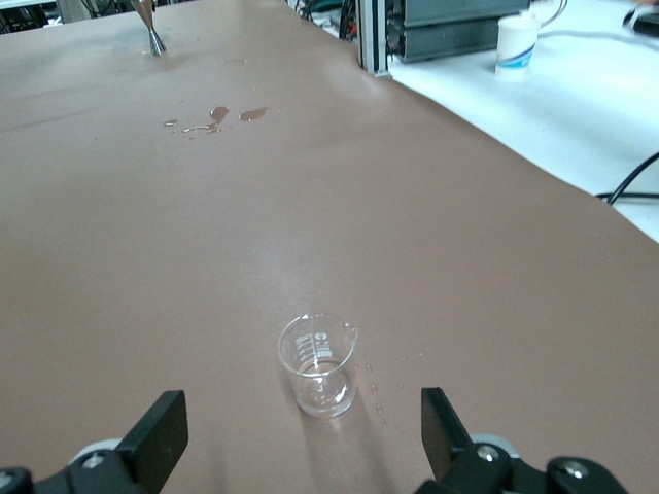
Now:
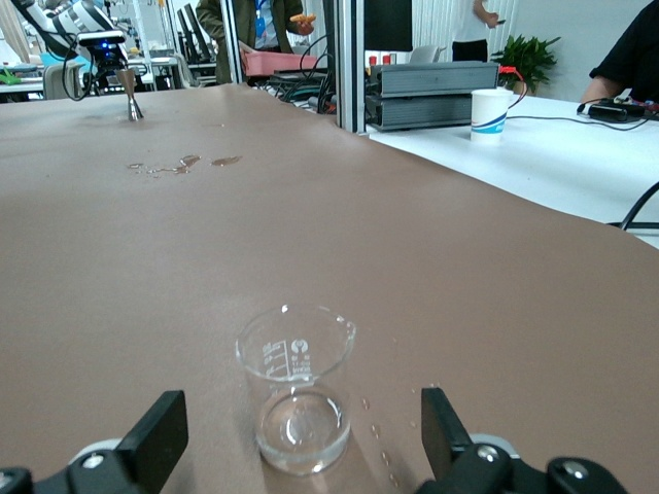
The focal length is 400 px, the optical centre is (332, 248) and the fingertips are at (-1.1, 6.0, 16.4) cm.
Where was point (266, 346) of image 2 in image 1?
[297, 339]
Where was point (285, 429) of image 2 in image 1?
[313, 387]
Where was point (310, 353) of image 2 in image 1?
[328, 340]
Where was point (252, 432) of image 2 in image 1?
[291, 389]
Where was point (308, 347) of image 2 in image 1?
[327, 336]
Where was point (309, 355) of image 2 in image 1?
[328, 341]
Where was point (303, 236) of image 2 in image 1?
[326, 211]
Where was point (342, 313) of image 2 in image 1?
[350, 316]
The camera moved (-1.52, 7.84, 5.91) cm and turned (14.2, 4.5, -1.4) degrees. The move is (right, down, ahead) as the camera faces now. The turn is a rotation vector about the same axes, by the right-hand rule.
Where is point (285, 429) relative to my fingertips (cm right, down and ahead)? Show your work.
Match in image 1: (313, 387)
Lens distortion: small
Corrected for the turn = (313, 387) rotated by (-14.2, -4.5, 1.4) degrees = (271, 512)
Parallax in y = 512 - 429 = 83 px
Pixels from centre = 512 - 248 = 264 px
Depth = (focal length * move down - pixels from centre * move ahead) / parallax = (400 * 7.84 - 264 * 5.91) / 83 = (3136 - 1560.24) / 83 = 1575.76 / 83 = 19.0 cm
Right of the camera = (x - centre x) * depth / focal length = (285 - 332) * 19.0 / 400 = -2.2 cm
Down from the camera = (y - centre y) * depth / focal length = (429 - 248) * 19.0 / 400 = 8.6 cm
Offset = (right, down, depth) - fingertips = (-2.2, 8.6, 19.0) - (-1.1, 6.0, 16.4) = (-1.1, 2.6, 2.6) cm
Between the fingers? no
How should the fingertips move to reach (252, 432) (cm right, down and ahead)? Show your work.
Match in image 1: (291, 389)
Lens distortion: small
Corrected for the turn = (291, 389) rotated by (-14.2, -4.5, 1.4) degrees = (246, 515)
Parallax in y = 515 - 432 = 83 px
Pixels from centre = 515 - 248 = 267 px
Depth = (focal length * move down - pixels from centre * move ahead) / parallax = (400 * 7.84 - 267 * 5.91) / 83 = (3136 - 1577.97) / 83 = 1558.03 / 83 = 18.8 cm
Right of the camera = (x - centre x) * depth / focal length = (252 - 332) * 18.8 / 400 = -3.8 cm
Down from the camera = (y - centre y) * depth / focal length = (432 - 248) * 18.8 / 400 = 8.6 cm
Offset = (right, down, depth) - fingertips = (-3.8, 8.6, 18.8) - (-1.1, 6.0, 16.4) = (-2.7, 2.6, 2.4) cm
Between the fingers? no
